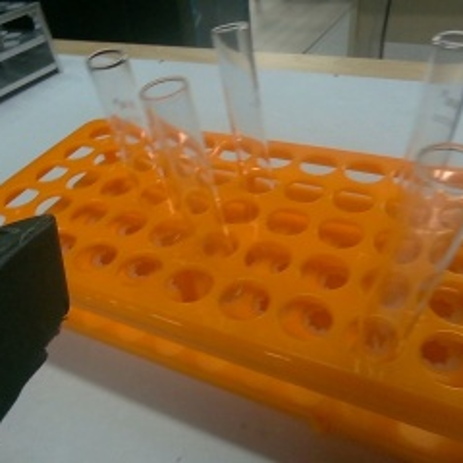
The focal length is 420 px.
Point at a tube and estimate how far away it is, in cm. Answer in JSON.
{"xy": [230, 33], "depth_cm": 16.3}
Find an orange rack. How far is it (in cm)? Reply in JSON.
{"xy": [242, 313], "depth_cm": 14.4}
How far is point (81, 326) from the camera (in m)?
0.18
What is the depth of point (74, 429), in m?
0.17
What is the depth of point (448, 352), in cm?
12.6
